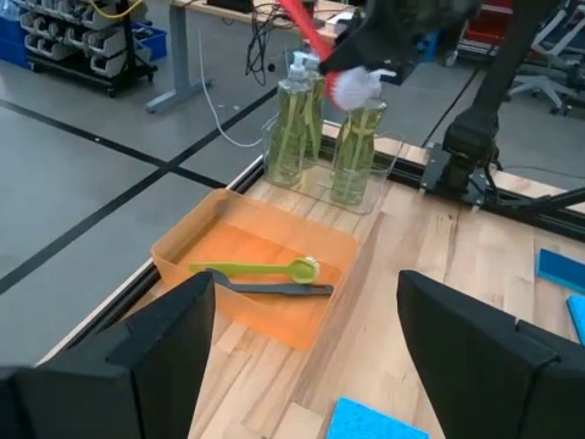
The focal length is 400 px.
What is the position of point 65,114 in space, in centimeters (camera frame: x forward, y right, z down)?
(261.6, -155.9, -72.2)

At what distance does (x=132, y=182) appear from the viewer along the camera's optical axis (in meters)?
2.127

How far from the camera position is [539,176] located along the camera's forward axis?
2.706 m

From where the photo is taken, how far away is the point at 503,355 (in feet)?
0.218

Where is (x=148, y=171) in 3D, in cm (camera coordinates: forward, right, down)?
(222.4, -83.1, -27.6)

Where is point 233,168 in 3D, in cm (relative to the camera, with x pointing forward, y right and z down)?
(234.4, -35.6, -30.1)

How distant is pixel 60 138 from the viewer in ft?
7.834

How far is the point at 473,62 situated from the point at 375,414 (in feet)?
14.834

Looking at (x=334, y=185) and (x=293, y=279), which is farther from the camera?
(x=334, y=185)

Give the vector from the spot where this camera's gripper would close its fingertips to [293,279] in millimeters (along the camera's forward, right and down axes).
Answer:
(499, -5, 73)

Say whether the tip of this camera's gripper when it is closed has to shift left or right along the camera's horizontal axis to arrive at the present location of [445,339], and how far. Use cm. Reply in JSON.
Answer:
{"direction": "right", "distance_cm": 2.7}

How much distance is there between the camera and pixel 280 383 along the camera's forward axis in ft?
1.574

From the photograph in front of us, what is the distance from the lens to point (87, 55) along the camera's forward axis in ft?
9.068

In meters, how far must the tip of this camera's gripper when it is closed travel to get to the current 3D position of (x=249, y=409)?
0.399

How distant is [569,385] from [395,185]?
81.5 centimetres

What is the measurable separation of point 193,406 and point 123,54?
3.253 metres

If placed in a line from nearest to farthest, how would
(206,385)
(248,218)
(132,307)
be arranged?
1. (206,385)
2. (132,307)
3. (248,218)

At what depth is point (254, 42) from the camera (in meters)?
2.142

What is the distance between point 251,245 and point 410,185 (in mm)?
388

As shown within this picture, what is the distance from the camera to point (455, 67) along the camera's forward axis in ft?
13.689

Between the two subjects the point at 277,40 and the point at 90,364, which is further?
the point at 277,40

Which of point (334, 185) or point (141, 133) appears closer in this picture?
point (334, 185)

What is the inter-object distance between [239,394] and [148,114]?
265.4 cm

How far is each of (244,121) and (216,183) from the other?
78.4cm

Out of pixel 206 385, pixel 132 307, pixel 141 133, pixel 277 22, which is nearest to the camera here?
pixel 206 385

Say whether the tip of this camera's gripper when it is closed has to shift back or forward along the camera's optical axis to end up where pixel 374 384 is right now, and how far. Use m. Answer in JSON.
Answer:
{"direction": "forward", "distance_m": 0.384}

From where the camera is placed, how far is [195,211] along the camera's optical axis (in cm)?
61.8
